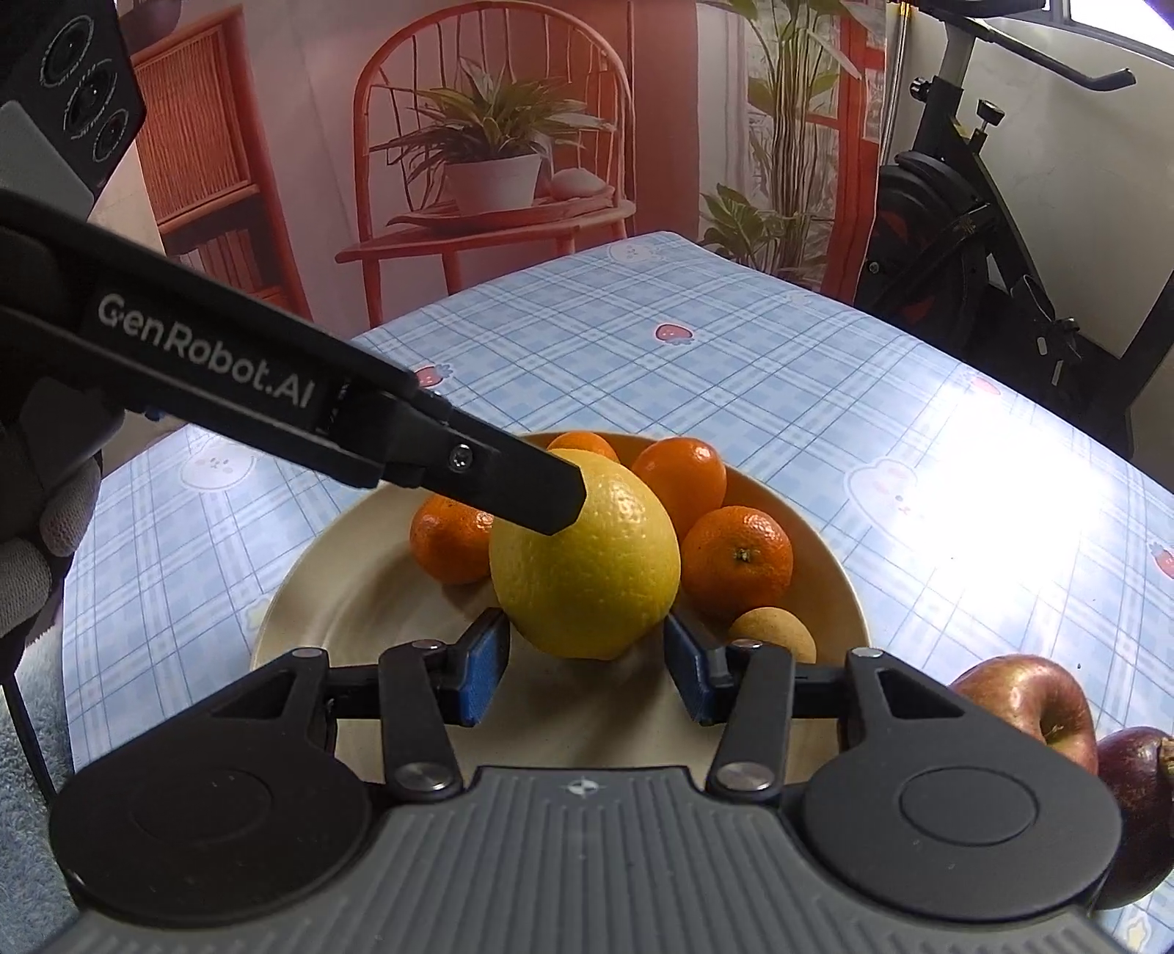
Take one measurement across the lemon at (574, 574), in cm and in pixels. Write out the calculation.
Actual size: about 4.9 cm
Endpoints: (523, 637), (647, 486)
Apparent size = sqrt((647 - 523)^2 + (637 - 486)^2) = 195 px
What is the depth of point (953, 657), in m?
0.16
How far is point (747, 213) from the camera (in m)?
0.85
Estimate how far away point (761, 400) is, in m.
0.29
